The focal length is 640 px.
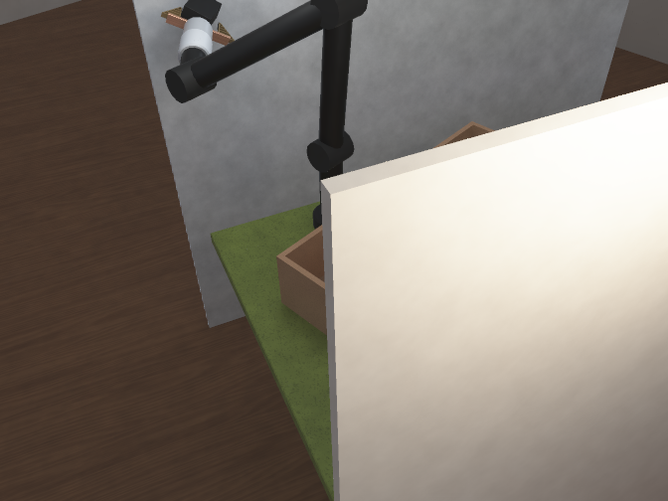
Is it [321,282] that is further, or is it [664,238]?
[321,282]

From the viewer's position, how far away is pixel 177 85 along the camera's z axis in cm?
114.2

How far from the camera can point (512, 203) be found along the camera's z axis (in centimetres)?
58.7

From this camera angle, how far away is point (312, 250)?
3.903 feet

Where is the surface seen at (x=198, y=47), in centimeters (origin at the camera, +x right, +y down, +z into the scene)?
(-25.4, -38.1, 119.4)

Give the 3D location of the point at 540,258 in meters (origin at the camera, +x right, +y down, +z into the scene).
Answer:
(0.212, 0.009, 0.663)

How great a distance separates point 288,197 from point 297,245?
2.331 feet

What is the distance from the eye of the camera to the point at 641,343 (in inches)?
35.54

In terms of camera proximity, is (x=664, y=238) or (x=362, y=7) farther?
(x=362, y=7)

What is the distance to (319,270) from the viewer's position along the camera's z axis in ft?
4.069

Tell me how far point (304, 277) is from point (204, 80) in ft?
1.299

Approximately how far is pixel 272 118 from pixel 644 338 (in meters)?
1.069

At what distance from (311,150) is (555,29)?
1034 mm

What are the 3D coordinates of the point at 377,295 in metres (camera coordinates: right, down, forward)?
(0.040, 0.042, 0.589)

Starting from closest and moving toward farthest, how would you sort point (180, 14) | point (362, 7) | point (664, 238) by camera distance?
point (664, 238) < point (362, 7) < point (180, 14)

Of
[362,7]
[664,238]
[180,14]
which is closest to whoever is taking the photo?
[664,238]

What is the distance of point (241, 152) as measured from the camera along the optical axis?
5.518ft

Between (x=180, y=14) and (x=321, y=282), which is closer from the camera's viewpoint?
(x=321, y=282)

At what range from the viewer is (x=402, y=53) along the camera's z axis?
1698 millimetres

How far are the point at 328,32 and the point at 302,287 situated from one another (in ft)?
1.417

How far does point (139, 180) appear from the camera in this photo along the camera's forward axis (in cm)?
264.6

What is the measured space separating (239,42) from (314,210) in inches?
15.73

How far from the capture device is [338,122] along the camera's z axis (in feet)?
3.860
